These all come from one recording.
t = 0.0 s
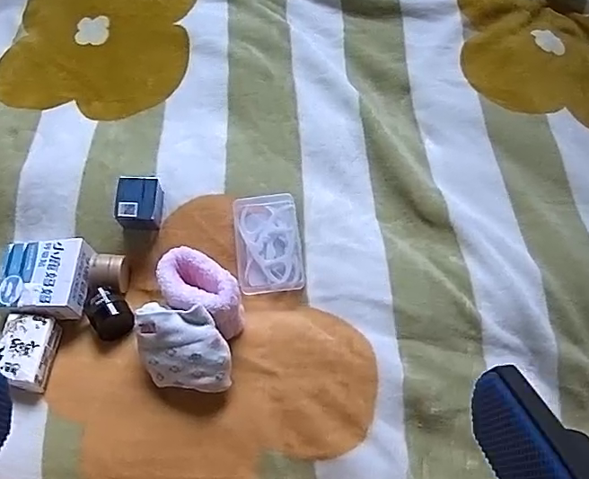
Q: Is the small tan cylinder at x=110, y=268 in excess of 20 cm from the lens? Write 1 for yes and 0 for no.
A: 1
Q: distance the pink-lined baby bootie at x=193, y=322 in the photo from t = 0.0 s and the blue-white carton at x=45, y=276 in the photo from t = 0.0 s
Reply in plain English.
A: The segment joining the pink-lined baby bootie at x=193, y=322 in the photo from t = 0.0 s and the blue-white carton at x=45, y=276 in the photo from t = 0.0 s has a length of 14.6 cm.
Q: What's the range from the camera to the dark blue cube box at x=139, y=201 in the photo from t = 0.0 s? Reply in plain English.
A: The dark blue cube box at x=139, y=201 in the photo from t = 0.0 s lies at roughly 45.3 cm from the camera.
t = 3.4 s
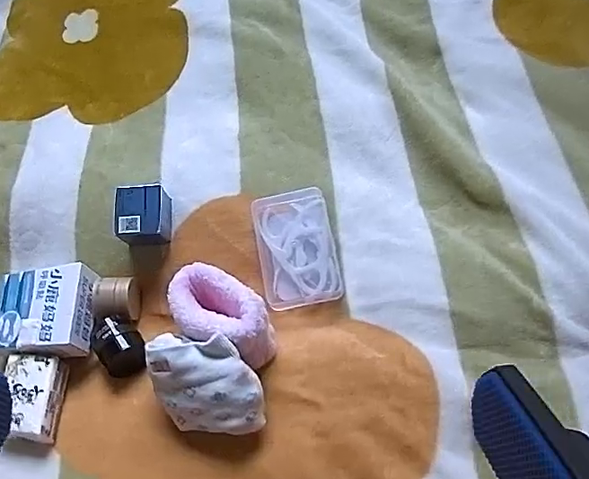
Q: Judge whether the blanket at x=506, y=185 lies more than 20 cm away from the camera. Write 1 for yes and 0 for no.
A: 1
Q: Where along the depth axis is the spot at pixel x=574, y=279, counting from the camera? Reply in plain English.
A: From the lens, the spot at pixel x=574, y=279 is about 35.7 cm away.
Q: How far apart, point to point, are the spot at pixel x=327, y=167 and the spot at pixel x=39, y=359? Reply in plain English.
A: A straight line from the spot at pixel x=327, y=167 to the spot at pixel x=39, y=359 would be 26.8 cm long.
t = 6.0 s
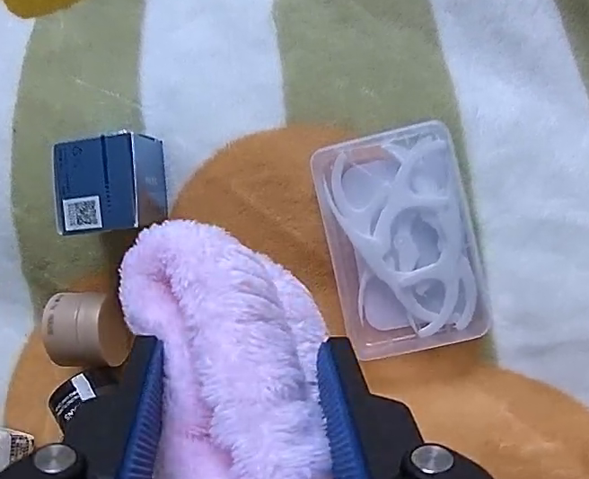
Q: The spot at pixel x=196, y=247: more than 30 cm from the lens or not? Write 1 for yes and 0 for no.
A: 0
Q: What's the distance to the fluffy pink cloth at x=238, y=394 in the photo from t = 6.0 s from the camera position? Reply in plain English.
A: The z-distance from the camera to the fluffy pink cloth at x=238, y=394 in the photo from t = 6.0 s is 11.1 cm.
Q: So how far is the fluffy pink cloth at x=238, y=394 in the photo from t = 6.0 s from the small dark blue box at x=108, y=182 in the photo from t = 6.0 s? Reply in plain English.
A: The actual distance between the fluffy pink cloth at x=238, y=394 in the photo from t = 6.0 s and the small dark blue box at x=108, y=182 in the photo from t = 6.0 s is close to 12.0 cm.
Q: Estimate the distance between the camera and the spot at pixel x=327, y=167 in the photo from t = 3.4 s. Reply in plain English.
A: In camera coordinates, the spot at pixel x=327, y=167 in the photo from t = 3.4 s has a depth of 43.9 cm.
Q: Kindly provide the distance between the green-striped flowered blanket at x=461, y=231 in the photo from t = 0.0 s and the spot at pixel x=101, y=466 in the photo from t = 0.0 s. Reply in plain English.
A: The estimated distance from the spot at pixel x=101, y=466 in the photo from t = 0.0 s to the green-striped flowered blanket at x=461, y=231 in the photo from t = 0.0 s is 35.8 cm.
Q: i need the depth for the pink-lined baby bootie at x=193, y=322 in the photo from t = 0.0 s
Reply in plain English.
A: The camera's distance to the pink-lined baby bootie at x=193, y=322 in the photo from t = 0.0 s comes out to 38.7 cm.
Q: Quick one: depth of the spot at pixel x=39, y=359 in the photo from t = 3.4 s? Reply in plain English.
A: The camera sees the spot at pixel x=39, y=359 in the photo from t = 3.4 s at a depth of 36.6 cm.
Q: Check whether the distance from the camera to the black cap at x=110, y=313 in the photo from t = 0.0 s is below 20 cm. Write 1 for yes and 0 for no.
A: 0
